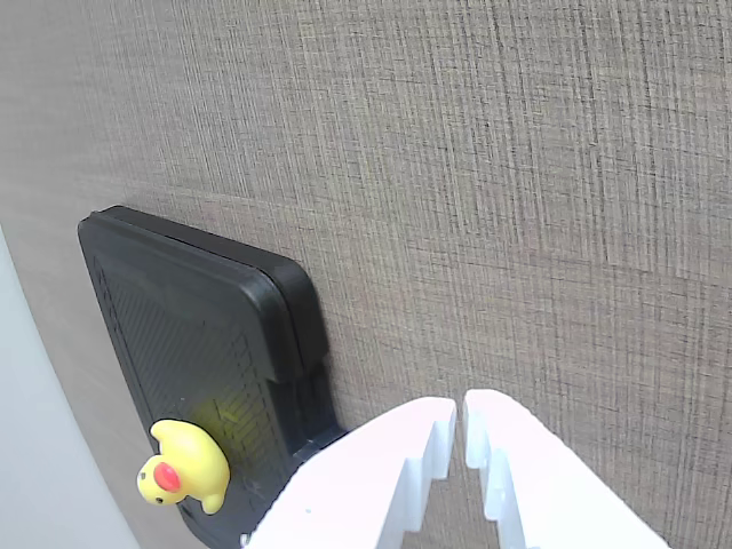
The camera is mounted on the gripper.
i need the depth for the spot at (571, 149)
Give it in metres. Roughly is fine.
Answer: about 0.11 m
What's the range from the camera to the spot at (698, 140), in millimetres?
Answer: about 94 mm
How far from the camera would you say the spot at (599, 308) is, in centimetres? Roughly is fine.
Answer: about 12 cm
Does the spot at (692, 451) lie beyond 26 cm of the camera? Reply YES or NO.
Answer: NO
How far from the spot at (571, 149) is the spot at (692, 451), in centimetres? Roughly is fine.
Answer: about 7 cm
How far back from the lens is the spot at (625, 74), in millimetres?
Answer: about 97 mm
